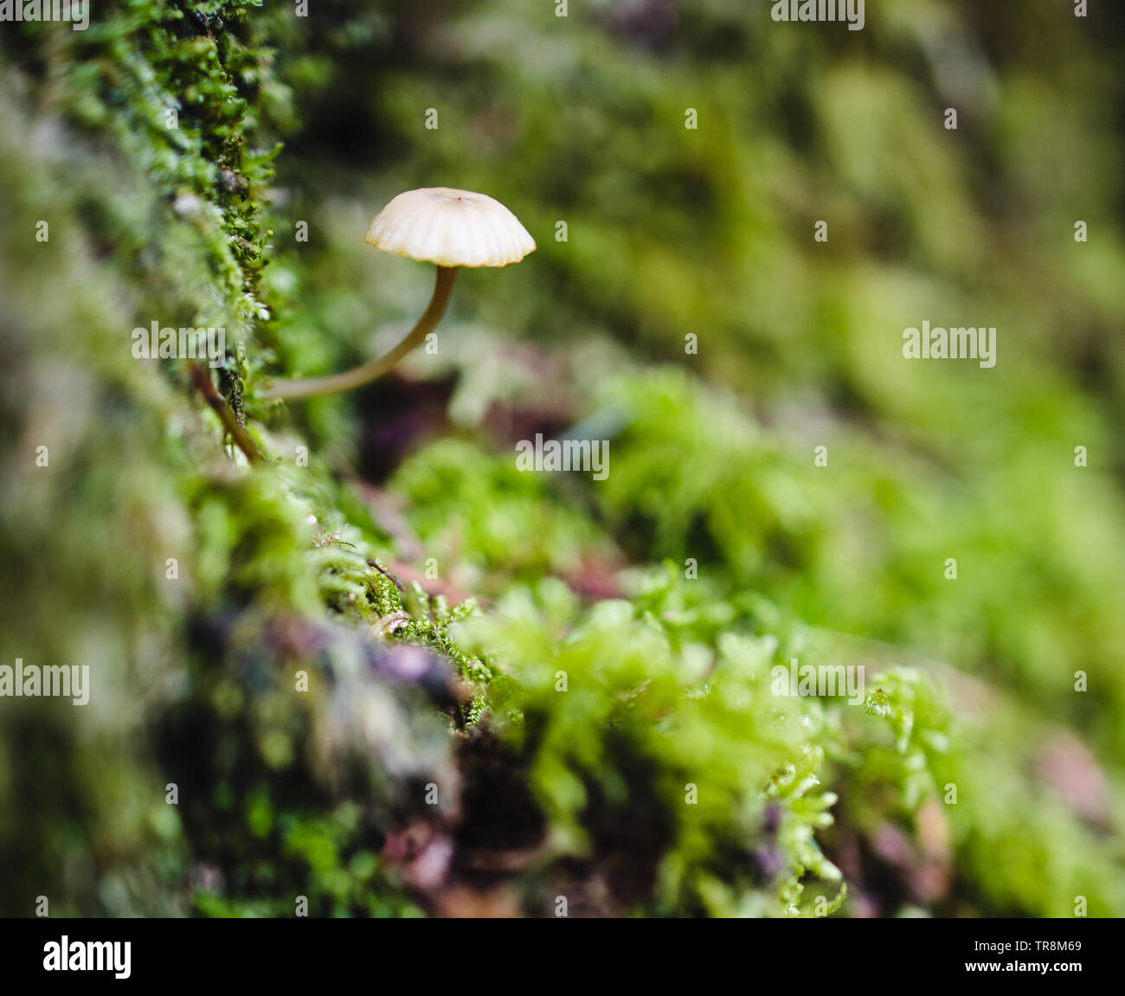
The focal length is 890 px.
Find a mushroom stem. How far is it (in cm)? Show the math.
Location: (385, 359)
Edge pixels: (266, 395), (457, 269)
Span in pixels = √((457 − 266)² + (395 − 269)²) = 229 px
Real span ≈ 2.1 cm
Distance = focal length × real span / span in pixels = 890 × 2.1 / 229 = 8.2 cm
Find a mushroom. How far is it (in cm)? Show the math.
Location: (435, 243)
Edge pixels: (307, 396), (490, 198)
Span in pixels = √((490 − 307)² + (396 − 198)²) = 270 px
Real span ≈ 2.2 cm
Distance = focal length × real span / span in pixels = 890 × 2.2 / 270 = 7.3 cm
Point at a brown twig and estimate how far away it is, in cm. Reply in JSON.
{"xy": [224, 413], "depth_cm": 7.3}
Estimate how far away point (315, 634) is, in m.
0.07
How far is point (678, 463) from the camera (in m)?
0.11
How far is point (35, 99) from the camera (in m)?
0.07
